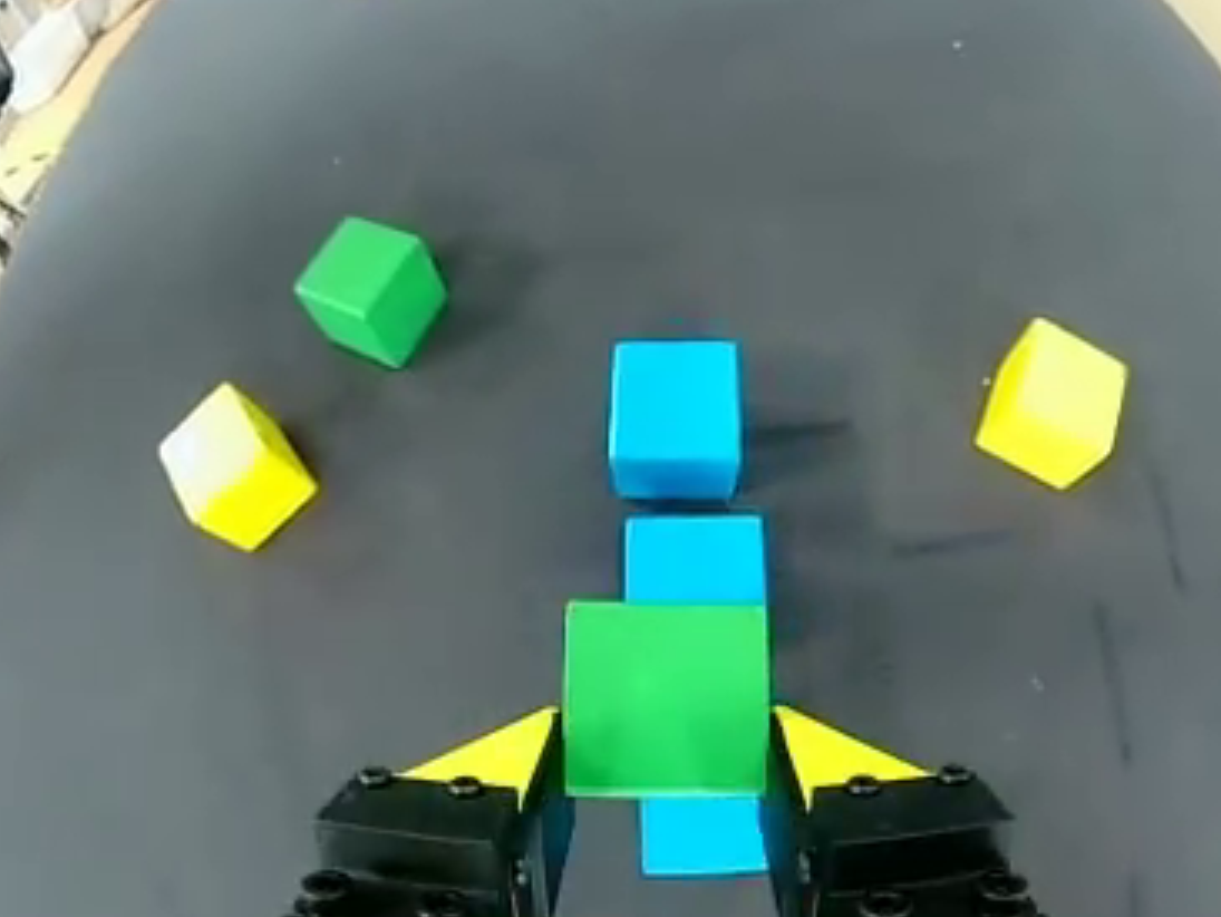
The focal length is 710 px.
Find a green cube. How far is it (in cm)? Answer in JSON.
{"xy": [664, 677], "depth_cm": 10.4}
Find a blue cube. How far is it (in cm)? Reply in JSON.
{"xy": [674, 386], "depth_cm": 16.5}
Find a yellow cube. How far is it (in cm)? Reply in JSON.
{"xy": [242, 483], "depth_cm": 16.0}
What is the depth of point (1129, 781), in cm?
15.3
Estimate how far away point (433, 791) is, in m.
0.071
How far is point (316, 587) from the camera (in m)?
0.176
